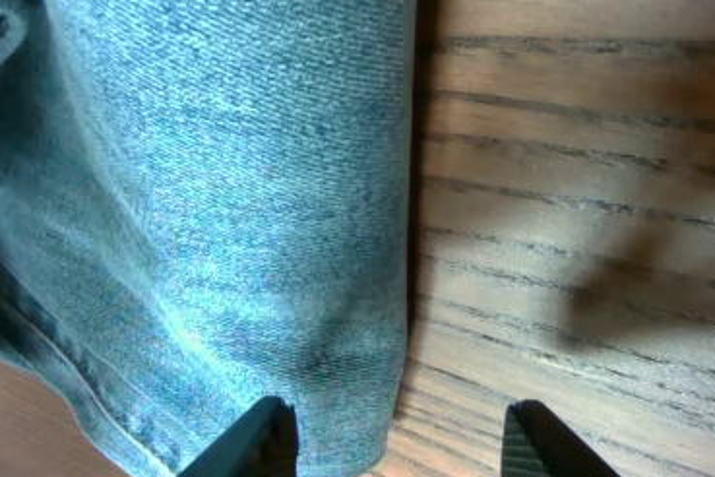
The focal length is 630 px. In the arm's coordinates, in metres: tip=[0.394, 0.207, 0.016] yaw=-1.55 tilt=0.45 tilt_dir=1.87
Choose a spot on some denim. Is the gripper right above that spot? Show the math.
Denim: at (152, 61)
Spot straight below the gripper: (452, 332)
Gap right in the image ≈ -0.033 m
Gap up in the image ≈ 0.054 m
Image right, in the arm's axes = (cos(yaw), sin(yaw)) = (cos(-1.55), sin(-1.55)) = (0.021, -1.000)
Image up, in the arm's axes = (-sin(yaw), cos(yaw)) = (1.000, 0.021)
Move = gap right × image right + gap up × image up = -0.033 × (0.021, -1.000) + 0.054 × (1.000, 0.021) = (0.053, 0.034) m
New position = tip + move = (0.394, 0.207) + (0.053, 0.034) = (0.447, 0.241) m
Distance to move = √(0.053² + 0.034²) = 0.063 m
Lined up (within 0.02 m)? 0.063 ≥ 0.02, so no
